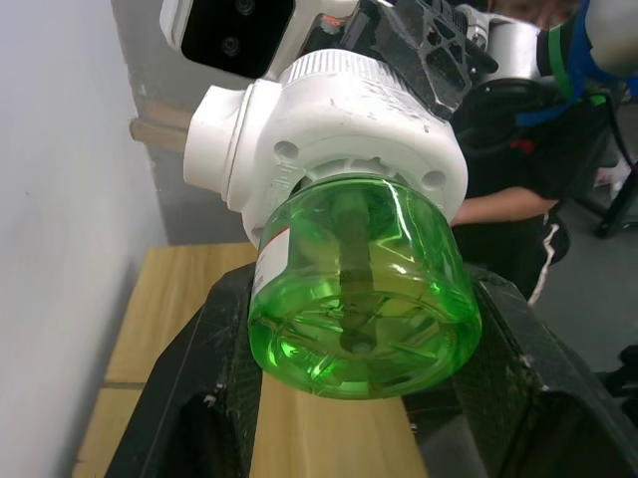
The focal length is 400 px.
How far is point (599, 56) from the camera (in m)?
0.226
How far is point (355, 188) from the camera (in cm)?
7.5
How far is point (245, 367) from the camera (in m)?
0.067
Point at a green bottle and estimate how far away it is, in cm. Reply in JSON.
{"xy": [364, 311], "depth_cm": 6.5}
